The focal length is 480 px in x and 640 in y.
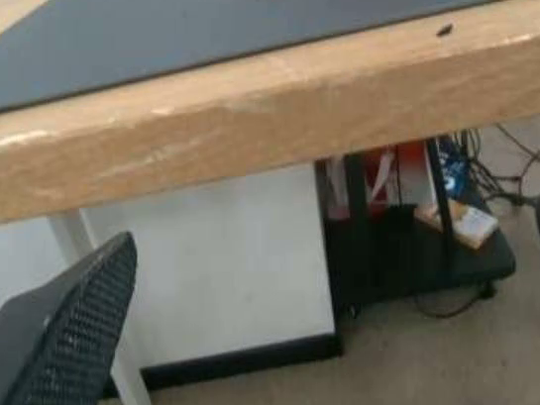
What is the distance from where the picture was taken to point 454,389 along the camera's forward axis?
98.7 cm

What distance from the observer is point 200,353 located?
3.748 ft

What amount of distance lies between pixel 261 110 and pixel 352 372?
0.99 meters

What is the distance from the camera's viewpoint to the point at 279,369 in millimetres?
1130

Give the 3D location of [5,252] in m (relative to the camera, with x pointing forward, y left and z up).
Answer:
(1.034, 0.553, -0.078)

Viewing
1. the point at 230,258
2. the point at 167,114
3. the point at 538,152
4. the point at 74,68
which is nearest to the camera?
the point at 167,114

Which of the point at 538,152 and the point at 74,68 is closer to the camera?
the point at 74,68

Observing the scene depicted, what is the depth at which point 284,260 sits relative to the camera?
40.58 inches

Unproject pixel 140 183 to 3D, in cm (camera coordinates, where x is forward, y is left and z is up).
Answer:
(16.6, 4.4, 0.5)

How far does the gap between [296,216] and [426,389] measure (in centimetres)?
38.8

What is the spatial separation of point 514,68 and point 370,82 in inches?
1.74

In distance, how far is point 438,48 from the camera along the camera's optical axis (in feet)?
0.48

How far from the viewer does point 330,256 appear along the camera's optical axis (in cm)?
123.7

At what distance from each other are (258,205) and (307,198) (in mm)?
101

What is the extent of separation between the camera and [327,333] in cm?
110.0

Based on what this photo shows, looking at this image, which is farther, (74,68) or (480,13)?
(74,68)

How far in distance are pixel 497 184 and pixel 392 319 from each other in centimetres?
53.1

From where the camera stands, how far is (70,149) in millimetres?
163

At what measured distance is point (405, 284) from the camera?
1139 mm

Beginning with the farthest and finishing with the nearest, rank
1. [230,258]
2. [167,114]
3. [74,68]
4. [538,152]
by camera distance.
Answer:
[538,152], [230,258], [74,68], [167,114]

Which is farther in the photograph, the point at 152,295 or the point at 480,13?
the point at 152,295

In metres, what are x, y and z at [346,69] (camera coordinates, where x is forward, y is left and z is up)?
(0.150, -0.024, 0.031)

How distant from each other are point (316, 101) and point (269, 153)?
0.02 meters
